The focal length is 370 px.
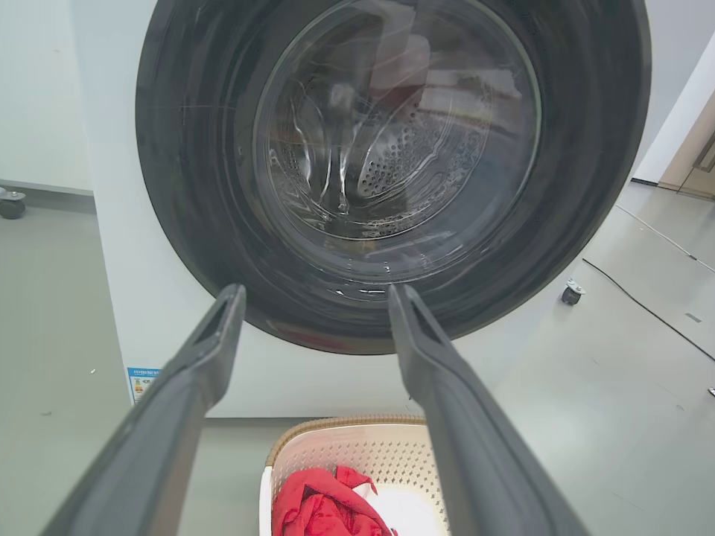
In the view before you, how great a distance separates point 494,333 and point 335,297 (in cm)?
26.4

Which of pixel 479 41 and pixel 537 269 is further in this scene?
pixel 537 269

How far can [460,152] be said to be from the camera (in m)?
0.431

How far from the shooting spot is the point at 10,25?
73.3cm

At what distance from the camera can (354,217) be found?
1.480 feet

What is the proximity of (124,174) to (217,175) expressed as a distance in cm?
9.1

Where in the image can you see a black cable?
[684,336]

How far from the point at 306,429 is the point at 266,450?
15.5cm

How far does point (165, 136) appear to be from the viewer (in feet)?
0.983

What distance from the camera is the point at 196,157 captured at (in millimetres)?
322

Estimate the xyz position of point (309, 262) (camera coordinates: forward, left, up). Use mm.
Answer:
(425, 56, 6)

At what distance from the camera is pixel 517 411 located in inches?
30.70

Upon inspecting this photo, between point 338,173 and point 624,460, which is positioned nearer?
point 338,173

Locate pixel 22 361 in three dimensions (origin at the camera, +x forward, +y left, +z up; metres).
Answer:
(0.554, 0.584, -0.163)

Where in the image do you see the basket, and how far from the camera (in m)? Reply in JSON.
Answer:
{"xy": [357, 455], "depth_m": 0.507}

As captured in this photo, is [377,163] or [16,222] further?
[16,222]

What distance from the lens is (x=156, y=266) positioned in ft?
1.265

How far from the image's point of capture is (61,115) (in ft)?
2.835

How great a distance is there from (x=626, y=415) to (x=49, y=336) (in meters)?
1.248
